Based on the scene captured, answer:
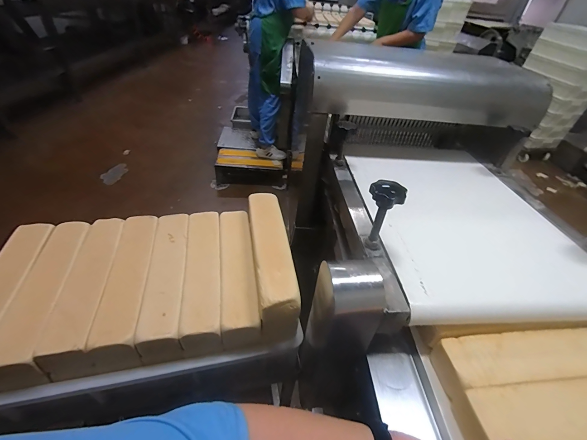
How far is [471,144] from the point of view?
990 millimetres

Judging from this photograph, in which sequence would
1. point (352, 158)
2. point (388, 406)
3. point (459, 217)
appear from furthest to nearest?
point (352, 158) → point (459, 217) → point (388, 406)

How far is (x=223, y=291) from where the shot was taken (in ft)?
1.96

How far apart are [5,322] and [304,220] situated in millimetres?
751

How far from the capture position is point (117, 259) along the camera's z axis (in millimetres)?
646

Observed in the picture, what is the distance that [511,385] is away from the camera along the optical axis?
415 millimetres

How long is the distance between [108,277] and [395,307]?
57.6 cm

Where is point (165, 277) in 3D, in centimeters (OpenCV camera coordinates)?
(-27.6, 12.4, 61.5)

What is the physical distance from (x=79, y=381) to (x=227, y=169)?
6.016ft

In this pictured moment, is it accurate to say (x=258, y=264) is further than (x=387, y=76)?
No

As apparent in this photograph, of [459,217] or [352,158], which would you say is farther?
[352,158]

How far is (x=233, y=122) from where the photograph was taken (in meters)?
2.65

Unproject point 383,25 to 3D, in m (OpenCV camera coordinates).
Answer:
(0.543, -1.171, 1.716)

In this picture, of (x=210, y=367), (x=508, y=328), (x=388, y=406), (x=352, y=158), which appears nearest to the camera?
(x=388, y=406)

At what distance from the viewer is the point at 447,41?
2213mm

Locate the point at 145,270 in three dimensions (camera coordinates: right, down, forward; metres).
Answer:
(-0.325, 0.111, 0.628)

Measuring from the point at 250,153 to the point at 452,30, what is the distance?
1814 mm

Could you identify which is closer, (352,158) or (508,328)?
(508,328)

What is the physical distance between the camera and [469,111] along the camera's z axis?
31.77 inches

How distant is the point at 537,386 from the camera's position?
416mm

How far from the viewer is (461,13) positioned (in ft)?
6.85

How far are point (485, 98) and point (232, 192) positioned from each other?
169.8 cm

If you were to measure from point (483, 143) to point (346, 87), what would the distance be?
566 mm
